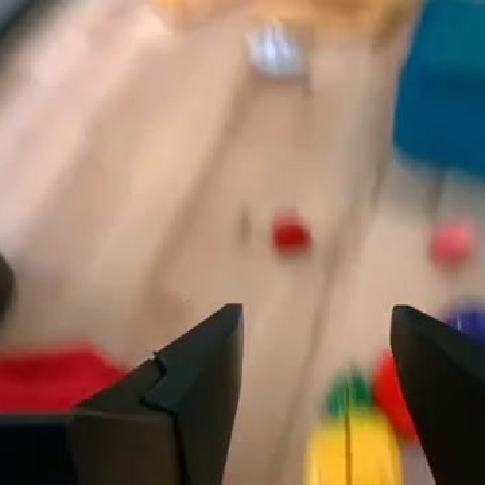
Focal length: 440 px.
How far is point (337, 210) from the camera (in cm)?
34.2
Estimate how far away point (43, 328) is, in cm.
30.1
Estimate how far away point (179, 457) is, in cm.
6.0
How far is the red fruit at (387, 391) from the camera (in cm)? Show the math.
Physical size ≈ 4.2 cm
Opposite edges: (378, 363), (402, 437)
Size in pixels = √((402 − 378)² + (437 − 363)²) = 78 px
Distance = focal length × physical size ÷ size in pixels = 440 × 4.2 ÷ 78 = 23.7 cm
